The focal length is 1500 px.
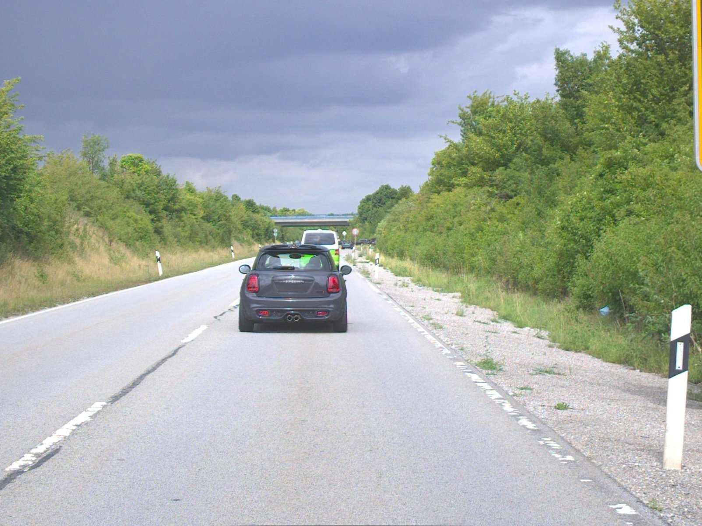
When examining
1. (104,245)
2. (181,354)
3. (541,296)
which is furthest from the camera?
(104,245)

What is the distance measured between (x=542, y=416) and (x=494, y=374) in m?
3.97

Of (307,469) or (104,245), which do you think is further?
(104,245)

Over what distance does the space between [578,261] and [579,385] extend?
699 inches

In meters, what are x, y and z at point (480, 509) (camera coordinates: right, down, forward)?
(0.72, 1.37, 8.42)

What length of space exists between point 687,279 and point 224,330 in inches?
291

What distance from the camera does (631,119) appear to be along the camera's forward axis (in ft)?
128

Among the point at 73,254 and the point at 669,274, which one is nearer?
the point at 669,274

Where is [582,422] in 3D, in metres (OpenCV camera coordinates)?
(1.94, 1.33, 12.58)

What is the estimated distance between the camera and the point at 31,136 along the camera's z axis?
4803cm

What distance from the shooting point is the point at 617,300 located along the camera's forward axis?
28.6 meters

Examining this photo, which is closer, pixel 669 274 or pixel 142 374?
pixel 142 374

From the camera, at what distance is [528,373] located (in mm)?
17724

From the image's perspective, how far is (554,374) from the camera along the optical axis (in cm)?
1775

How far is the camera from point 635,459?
34.3 ft

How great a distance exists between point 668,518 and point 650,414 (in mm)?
4636

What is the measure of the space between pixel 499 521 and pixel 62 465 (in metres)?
3.24

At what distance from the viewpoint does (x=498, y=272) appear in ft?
167

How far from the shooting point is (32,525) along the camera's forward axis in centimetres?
772

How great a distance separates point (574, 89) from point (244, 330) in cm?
3127

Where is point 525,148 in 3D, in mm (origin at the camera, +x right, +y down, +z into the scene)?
(6906, -4509, 59587)

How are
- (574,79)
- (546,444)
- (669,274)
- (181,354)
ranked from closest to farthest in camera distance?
(546,444), (181,354), (669,274), (574,79)

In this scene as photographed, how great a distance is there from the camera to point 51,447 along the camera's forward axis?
10635 millimetres
